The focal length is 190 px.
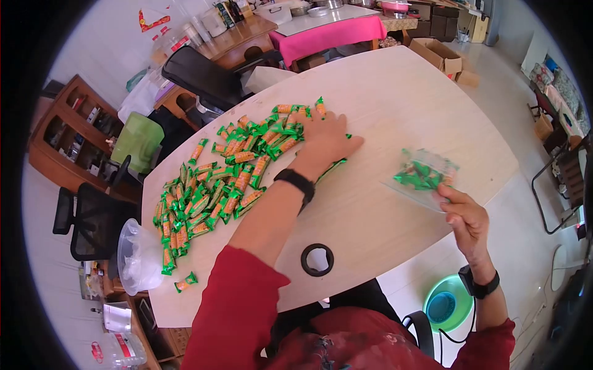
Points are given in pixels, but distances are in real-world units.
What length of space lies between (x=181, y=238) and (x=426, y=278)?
1.050 meters

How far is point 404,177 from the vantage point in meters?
0.292

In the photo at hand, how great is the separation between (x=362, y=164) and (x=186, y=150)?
0.566m

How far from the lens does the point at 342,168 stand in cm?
37.1

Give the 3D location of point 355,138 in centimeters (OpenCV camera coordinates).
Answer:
(9.3, -11.9, 37.3)

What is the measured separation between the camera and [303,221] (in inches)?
13.87

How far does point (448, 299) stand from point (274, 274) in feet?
3.423

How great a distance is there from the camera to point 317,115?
39.3cm

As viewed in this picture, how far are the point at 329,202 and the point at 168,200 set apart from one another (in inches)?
17.72

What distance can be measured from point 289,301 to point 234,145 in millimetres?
375

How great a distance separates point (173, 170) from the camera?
0.528 metres

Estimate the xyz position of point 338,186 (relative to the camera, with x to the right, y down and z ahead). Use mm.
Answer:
(53, -19, 361)

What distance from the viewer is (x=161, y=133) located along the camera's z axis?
1.152 m

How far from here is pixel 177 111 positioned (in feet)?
2.959

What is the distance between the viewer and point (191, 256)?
1.301 feet

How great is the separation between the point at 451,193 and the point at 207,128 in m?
0.673

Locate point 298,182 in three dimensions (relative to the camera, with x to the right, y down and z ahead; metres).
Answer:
(-0.017, -0.020, 0.278)

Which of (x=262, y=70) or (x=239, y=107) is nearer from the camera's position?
(x=239, y=107)

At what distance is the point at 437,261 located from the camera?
729 millimetres
